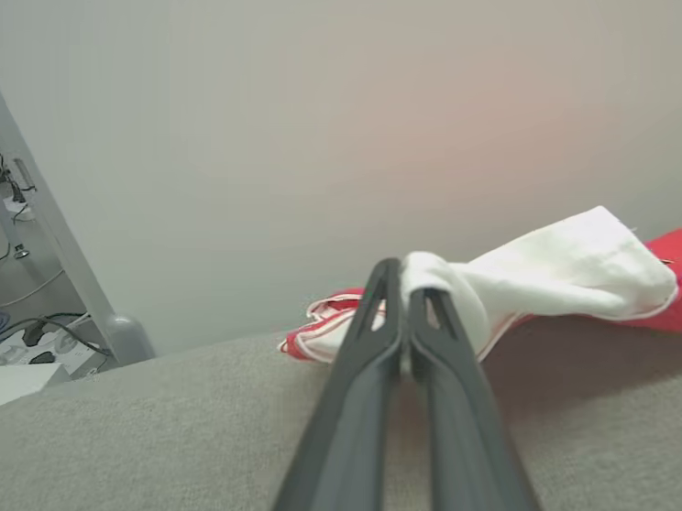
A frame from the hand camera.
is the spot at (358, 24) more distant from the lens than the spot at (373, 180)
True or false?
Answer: False.
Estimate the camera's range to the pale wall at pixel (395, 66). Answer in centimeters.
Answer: Judging by eye, the pale wall at pixel (395, 66) is 43.7 centimetres from the camera.
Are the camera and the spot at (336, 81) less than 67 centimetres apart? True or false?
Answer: True.
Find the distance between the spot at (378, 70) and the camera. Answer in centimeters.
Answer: The camera sees the spot at (378, 70) at a depth of 43.9 centimetres.
